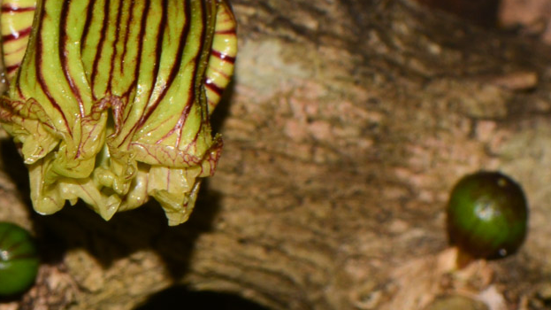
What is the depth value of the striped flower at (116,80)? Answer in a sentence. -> The striped flower at (116,80) sits 29.2 cm from the camera.
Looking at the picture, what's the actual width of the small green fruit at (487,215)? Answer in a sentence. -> The small green fruit at (487,215) measures 1.8 cm across.
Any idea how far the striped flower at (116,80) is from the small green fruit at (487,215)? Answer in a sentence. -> From the striped flower at (116,80) to the small green fruit at (487,215) it is 10.3 cm.
